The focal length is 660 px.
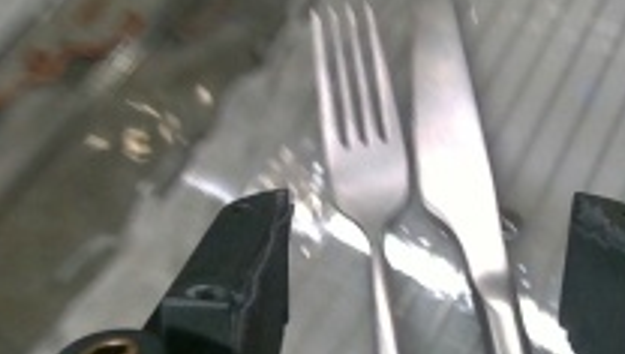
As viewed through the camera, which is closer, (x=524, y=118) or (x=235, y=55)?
(x=524, y=118)

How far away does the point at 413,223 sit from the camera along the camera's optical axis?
187 millimetres

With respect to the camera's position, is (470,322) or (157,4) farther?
(157,4)

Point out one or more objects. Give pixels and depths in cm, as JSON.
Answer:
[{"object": "steel fork", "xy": [365, 154], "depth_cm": 19.7}, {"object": "steel knife", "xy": [455, 148], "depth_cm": 19.2}]

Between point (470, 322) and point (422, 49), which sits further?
point (422, 49)

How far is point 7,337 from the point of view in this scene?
183mm

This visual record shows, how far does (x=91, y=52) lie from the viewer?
243 millimetres

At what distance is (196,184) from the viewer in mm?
207

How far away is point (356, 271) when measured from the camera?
0.601 ft

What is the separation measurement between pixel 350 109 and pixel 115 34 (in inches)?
3.81

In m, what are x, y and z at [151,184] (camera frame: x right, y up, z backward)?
(-0.050, -0.003, -0.210)

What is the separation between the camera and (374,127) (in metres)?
0.20

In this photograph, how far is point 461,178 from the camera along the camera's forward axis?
18.7cm

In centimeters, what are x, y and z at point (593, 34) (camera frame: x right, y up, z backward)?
(9.1, 4.6, -20.6)

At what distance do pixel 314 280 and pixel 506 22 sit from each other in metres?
0.11

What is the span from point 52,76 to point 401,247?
0.14 meters

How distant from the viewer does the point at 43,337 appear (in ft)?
0.63

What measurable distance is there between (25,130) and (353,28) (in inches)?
4.63
